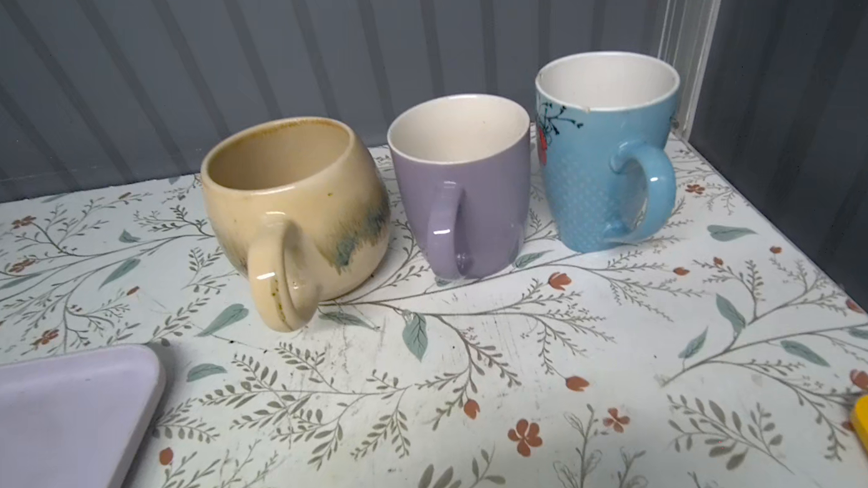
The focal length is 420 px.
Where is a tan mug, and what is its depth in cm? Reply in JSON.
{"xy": [294, 207], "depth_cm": 21.5}
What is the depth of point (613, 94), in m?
0.277
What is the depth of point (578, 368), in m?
0.230
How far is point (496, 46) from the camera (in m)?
0.426
